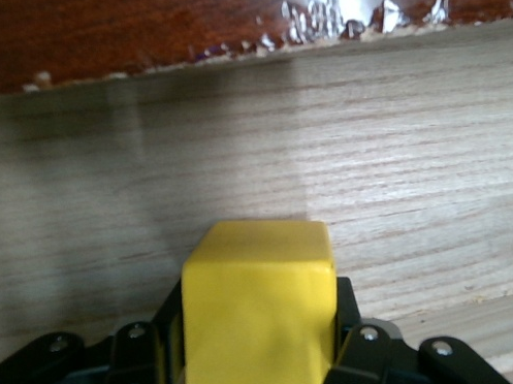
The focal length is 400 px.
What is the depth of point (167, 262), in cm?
18.0
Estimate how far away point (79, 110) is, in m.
0.17
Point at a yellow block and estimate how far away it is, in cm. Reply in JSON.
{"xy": [257, 280], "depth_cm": 13.0}
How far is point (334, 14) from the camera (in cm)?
8.7
